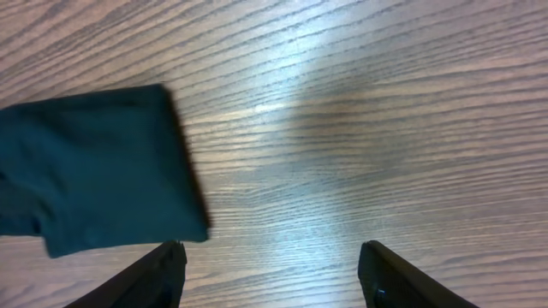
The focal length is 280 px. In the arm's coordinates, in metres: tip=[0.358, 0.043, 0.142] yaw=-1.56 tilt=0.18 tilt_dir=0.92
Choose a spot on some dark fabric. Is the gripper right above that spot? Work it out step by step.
Dark fabric: pixel (99, 191)
Spot straight below the gripper: (297, 138)
Error right in the picture ≈ -0.196 m
Error up in the picture ≈ -0.061 m
Picture right, in the arm's axes = (cos(yaw), sin(yaw)) = (cos(-1.56), sin(-1.56)) = (0.011, -1.000)
Picture up, in the arm's axes = (-sin(yaw), cos(yaw)) = (1.000, 0.011)
Move = error right × picture right + error up × picture up = -0.196 × (0.011, -1.000) + (-0.061) × (1.000, 0.011) = (-0.063, 0.195) m
Goal = tip + move = (0.358, 0.043) + (-0.063, 0.195) = (0.295, 0.238) m
Length of the move = √((-0.063)² + 0.195²) = 0.205 m
Lined up (within 0.02 m)? 0.205 ≥ 0.02, so no
